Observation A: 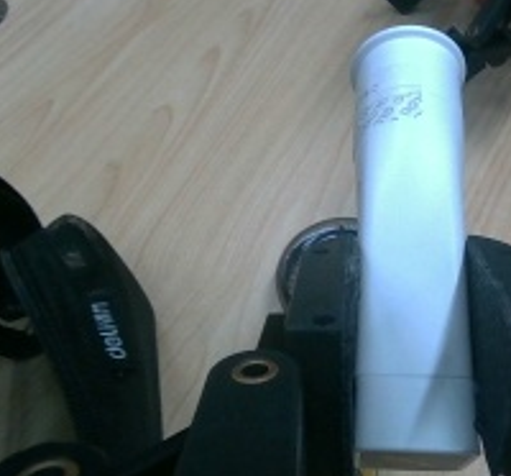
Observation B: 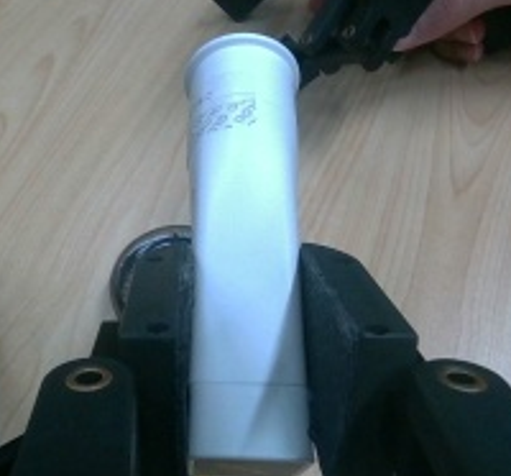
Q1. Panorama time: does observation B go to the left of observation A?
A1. No.

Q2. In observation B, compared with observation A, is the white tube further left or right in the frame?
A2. Left.

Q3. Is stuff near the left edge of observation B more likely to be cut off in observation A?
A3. No.

